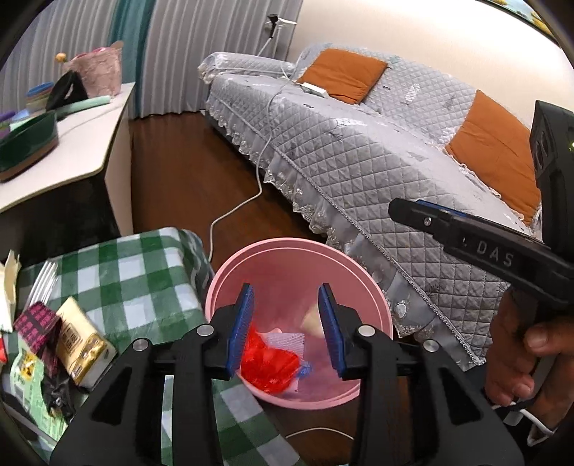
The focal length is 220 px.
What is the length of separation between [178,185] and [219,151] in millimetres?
415

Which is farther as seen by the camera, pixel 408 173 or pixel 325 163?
pixel 325 163

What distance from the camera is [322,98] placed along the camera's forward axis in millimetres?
885

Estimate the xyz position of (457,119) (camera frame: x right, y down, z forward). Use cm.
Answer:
(80.5, -54.0, 70.5)

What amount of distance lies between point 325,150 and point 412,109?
0.737 m

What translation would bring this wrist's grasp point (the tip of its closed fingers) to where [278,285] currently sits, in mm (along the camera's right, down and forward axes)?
(-15, 56, 254)

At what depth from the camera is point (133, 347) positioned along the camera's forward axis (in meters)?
0.060

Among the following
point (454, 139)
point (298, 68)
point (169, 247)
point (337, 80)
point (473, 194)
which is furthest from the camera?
point (298, 68)

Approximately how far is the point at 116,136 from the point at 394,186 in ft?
1.837

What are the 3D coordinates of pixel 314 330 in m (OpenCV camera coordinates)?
(0.058, 0.206, 0.438)

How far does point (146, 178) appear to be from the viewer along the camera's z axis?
2.792 ft

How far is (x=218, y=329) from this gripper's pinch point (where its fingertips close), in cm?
5.9

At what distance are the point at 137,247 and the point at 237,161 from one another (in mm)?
986

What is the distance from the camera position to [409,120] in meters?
0.899

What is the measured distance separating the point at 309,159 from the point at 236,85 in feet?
2.223

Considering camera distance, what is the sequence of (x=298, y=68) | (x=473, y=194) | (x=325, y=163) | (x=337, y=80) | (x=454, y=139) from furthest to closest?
(x=298, y=68) → (x=337, y=80) → (x=454, y=139) → (x=325, y=163) → (x=473, y=194)

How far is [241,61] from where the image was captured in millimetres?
1164

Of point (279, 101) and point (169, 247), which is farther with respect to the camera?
point (279, 101)

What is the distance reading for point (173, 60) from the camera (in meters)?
1.226

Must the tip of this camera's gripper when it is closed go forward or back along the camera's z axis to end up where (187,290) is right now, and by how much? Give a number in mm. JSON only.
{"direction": "forward", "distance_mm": 73}

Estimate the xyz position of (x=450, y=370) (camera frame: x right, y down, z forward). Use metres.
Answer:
(0.054, 0.045, 0.047)

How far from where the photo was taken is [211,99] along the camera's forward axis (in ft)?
3.990

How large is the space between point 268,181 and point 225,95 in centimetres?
68.2

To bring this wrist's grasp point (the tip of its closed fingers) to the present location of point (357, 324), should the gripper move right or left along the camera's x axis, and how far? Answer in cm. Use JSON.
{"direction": "right", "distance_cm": 3.0}

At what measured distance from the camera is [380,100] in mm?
993

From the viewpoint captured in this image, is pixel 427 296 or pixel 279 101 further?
pixel 279 101

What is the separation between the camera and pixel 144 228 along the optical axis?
2.114 ft
